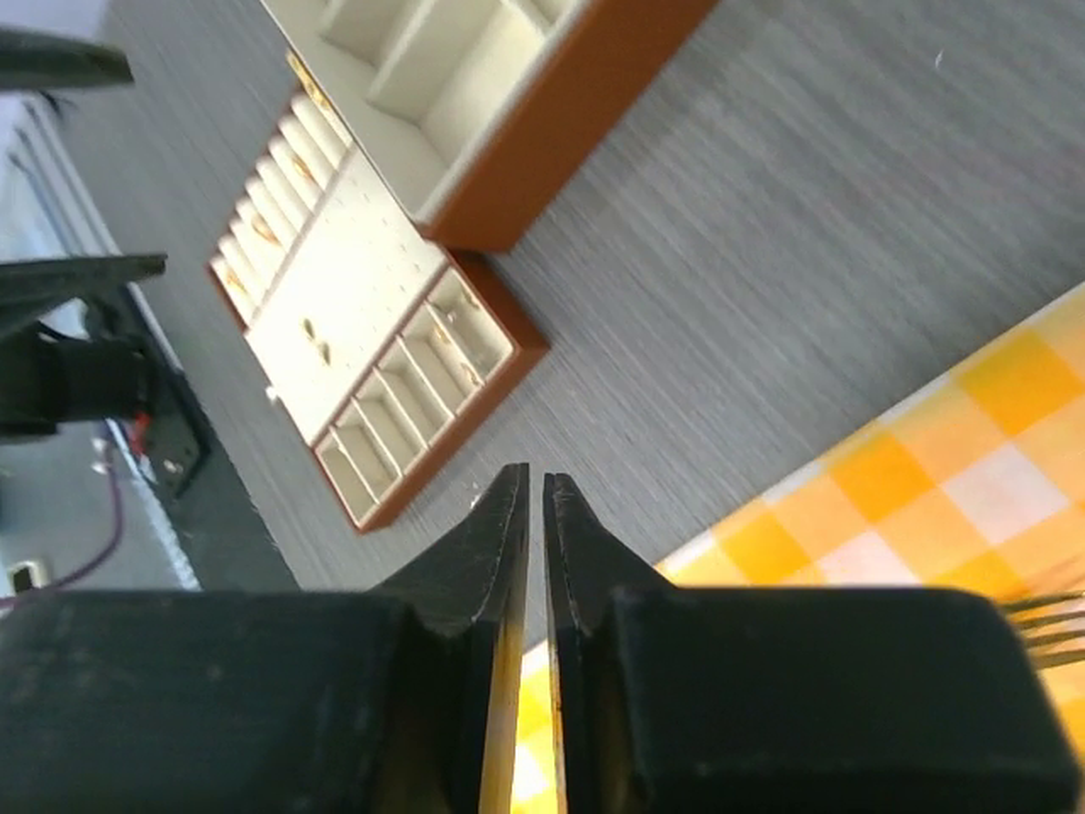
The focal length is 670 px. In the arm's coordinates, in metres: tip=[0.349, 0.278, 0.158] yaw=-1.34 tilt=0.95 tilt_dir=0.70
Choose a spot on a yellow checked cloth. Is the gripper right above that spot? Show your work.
Yellow checked cloth: at (958, 490)
Going straight down, the gripper lands at: (724, 434)
Gap right in the picture ≈ 0.082 m
Gap up in the picture ≈ -0.013 m
Picture right, in the arm's axes = (cos(yaw), sin(yaw)) = (cos(-1.34), sin(-1.34)) = (0.229, -0.973)
Picture up, in the arm's axes = (-sin(yaw), cos(yaw)) = (0.973, 0.229)
Move = gap right * picture right + gap up * picture up = 0.082 * (0.229, -0.973) + (-0.013) * (0.973, 0.229) = (0.006, -0.083) m
Goal = tip + move = (0.349, 0.278) + (0.006, -0.083) = (0.355, 0.195) m
Distance to move = sqrt(0.006^2 + (-0.083)^2) = 0.083 m
Lined up (within 0.02 m)? 0.083 >= 0.02, so no
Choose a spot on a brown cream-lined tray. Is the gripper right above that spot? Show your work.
Brown cream-lined tray: at (477, 102)
Going straight down, the gripper lands at: (724, 434)
Gap right in the picture ≈ -0.122 m
Gap up in the picture ≈ 0.155 m
Picture right, in the arm's axes = (cos(yaw), sin(yaw)) = (cos(-1.34), sin(-1.34)) = (0.229, -0.973)
Picture up, in the arm's axes = (-sin(yaw), cos(yaw)) = (0.973, 0.229)
Move = gap right * picture right + gap up * picture up = -0.122 * (0.229, -0.973) + 0.155 * (0.973, 0.229) = (0.123, 0.154) m
Goal = tip + move = (0.349, 0.278) + (0.123, 0.154) = (0.472, 0.432) m
Distance to move = sqrt(0.123^2 + 0.154^2) = 0.197 m
Lined up (within 0.02 m)? 0.197 >= 0.02, so no
